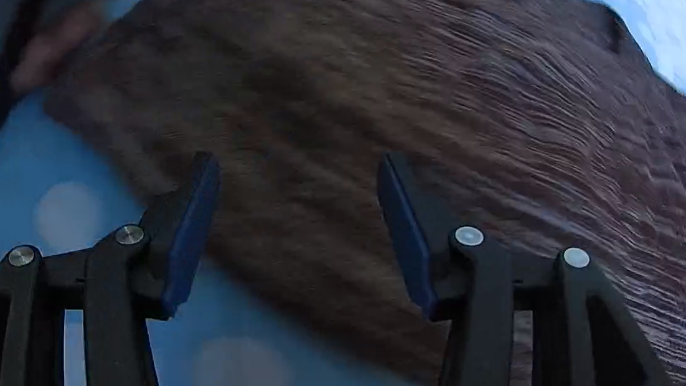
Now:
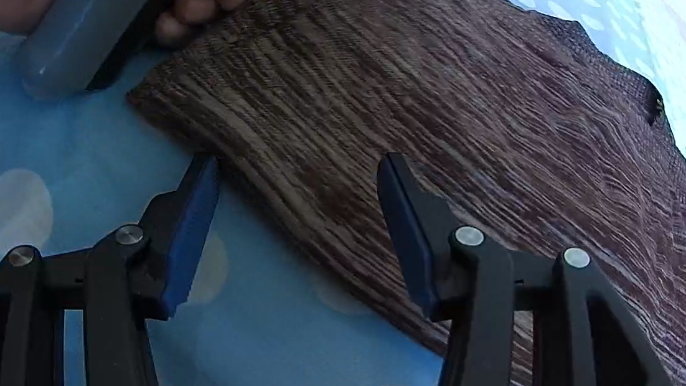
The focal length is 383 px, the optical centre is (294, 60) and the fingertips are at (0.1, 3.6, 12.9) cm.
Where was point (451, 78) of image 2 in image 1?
[324, 42]
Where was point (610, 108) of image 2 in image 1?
[541, 41]
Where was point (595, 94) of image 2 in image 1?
[519, 29]
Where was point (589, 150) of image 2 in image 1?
[505, 90]
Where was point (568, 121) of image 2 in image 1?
[478, 63]
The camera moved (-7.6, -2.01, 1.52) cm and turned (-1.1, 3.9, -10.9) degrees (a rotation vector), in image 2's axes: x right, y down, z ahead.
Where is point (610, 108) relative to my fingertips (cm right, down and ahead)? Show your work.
In image 1: (541, 41)
Lens distortion: too large to triangulate
Depth by eye ≈ 19.9 cm
Right of the camera ≈ 22.2 cm
Down from the camera ≈ 3.4 cm
Offset = (right, down, depth) − fingertips = (22.2, 3.4, 19.9) − (0.1, 3.6, 12.9) = (22.1, -0.2, 7.0) cm
Between the fingers? no
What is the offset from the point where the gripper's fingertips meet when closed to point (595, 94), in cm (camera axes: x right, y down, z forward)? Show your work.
In image 1: (519, 29)
Lens distortion: too large to triangulate
Depth by eye ≈ 20.4 cm
Right of the camera ≈ 20.9 cm
Down from the camera ≈ 2.4 cm
Offset = (right, down, depth) − fingertips = (20.9, 2.4, 20.4) − (0.1, 3.6, 12.9) = (20.8, -1.2, 7.5) cm
Between the fingers? no
